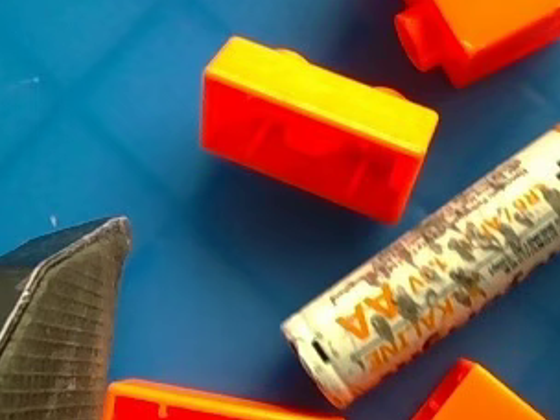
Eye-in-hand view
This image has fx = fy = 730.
Q: Could you work out the distance between the point at [85, 194] and the battery at [454, 262]? Write numbers in words.
A: sixty-one millimetres
Q: Tell me how far it is between the point at [284, 297] and the point at [315, 61]. Write numbers in words.
A: thirty-nine millimetres
Q: how about the battery at [454, 262], is it farther than 80 millimetres from the camera
Return a boolean.
A: true
Q: camera to the point at [284, 297] distance pls
Write numbers in words.
A: one hundred fifteen millimetres
Q: What is the depth value of the point at [393, 142]? Write numbers in words.
A: ninety-seven millimetres
Q: closer to camera: the point at [104, 245] or the point at [85, 194]?
A: the point at [104, 245]
Q: Can you tell how far the point at [315, 61] is from the camera? Write numbers in words.
A: one hundred twenty millimetres
Q: Find the distance between the point at [454, 164] and the camera. Write numbers in words.
A: one hundred fifteen millimetres
